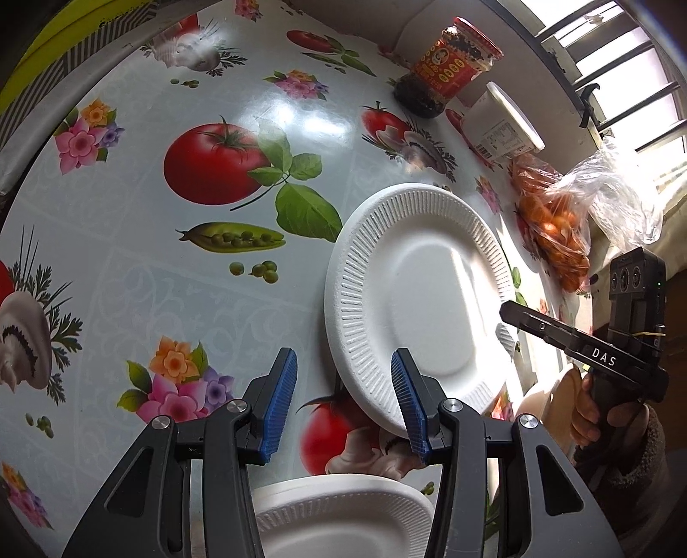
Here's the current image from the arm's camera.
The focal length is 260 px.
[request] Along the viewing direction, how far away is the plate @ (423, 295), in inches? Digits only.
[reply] 6.7
